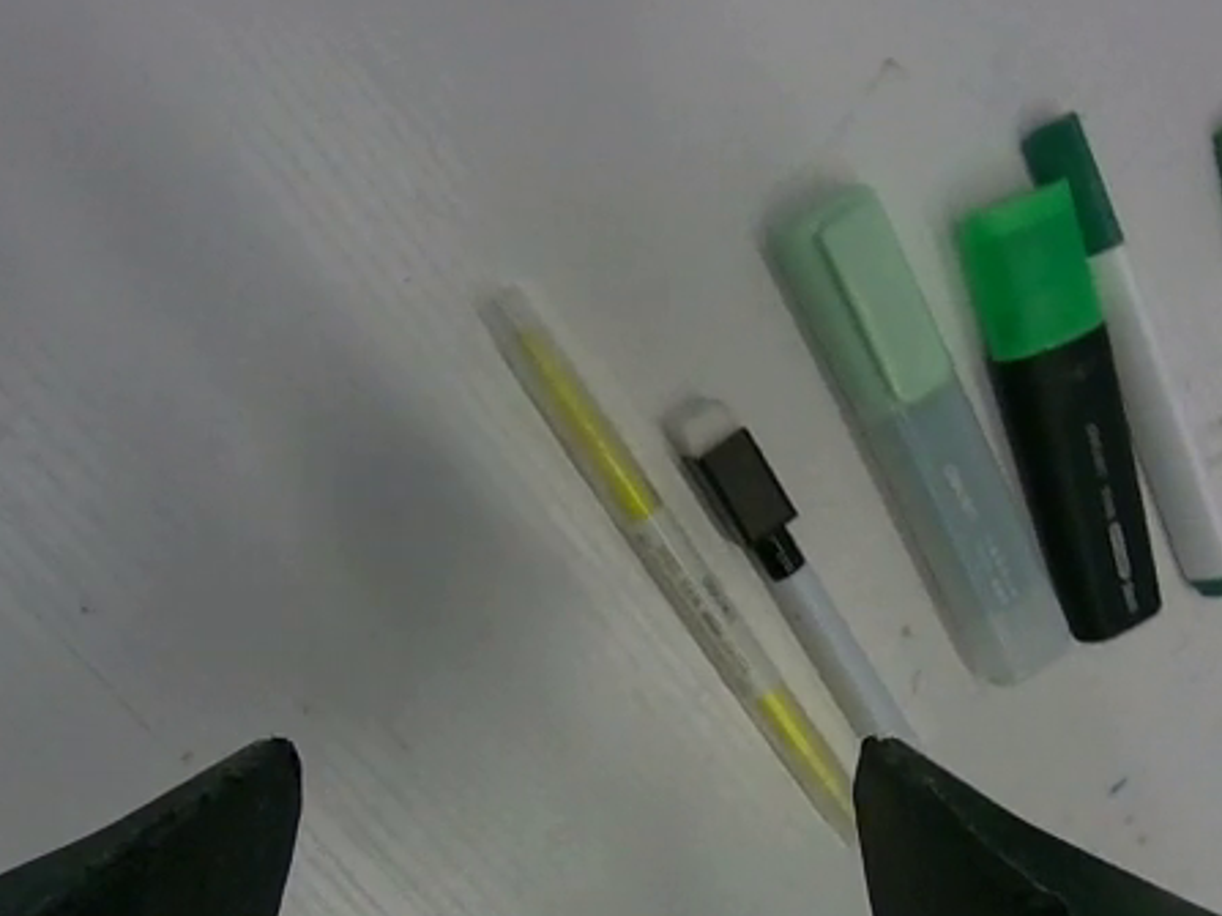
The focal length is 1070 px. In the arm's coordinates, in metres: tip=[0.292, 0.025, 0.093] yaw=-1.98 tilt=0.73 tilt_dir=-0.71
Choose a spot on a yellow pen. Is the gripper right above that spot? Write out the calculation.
Yellow pen: pixel (531, 351)
Going straight down, the gripper lands at: (505, 652)
Offset right in the picture ≈ 0.006 m
Offset up in the picture ≈ 0.062 m
Picture right, in the arm's axes = (cos(yaw), sin(yaw)) = (cos(-1.98), sin(-1.98)) = (-0.398, -0.917)
Picture up, in the arm's axes = (-sin(yaw), cos(yaw)) = (0.917, -0.398)
Move = offset right × picture right + offset up × picture up = 0.006 × (-0.398, -0.917) + 0.062 × (0.917, -0.398) = (0.054, -0.030) m
Goal = tip + move = (0.292, 0.025) + (0.054, -0.030) = (0.346, -0.005) m
Length of the move = √(0.054² + (-0.030)²) = 0.062 m
Lined up (within 0.02 m)? 0.062 ≥ 0.02, so no
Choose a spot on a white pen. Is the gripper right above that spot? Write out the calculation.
White pen: pixel (731, 474)
Going straight down, the gripper lands at: (505, 652)
Offset right in the picture ≈ 0.046 m
Offset up in the picture ≈ 0.038 m
Picture right, in the arm's axes = (cos(yaw), sin(yaw)) = (cos(-1.98), sin(-1.98)) = (-0.398, -0.917)
Picture up, in the arm's axes = (-sin(yaw), cos(yaw)) = (0.917, -0.398)
Move = offset right × picture right + offset up × picture up = 0.046 × (-0.398, -0.917) + 0.038 × (0.917, -0.398) = (0.017, -0.057) m
Goal = tip + move = (0.292, 0.025) + (0.017, -0.057) = (0.309, -0.032) m
Length of the move = √(0.017² + (-0.057)²) = 0.059 m
Lined up (within 0.02 m)? 0.059 ≥ 0.02, so no
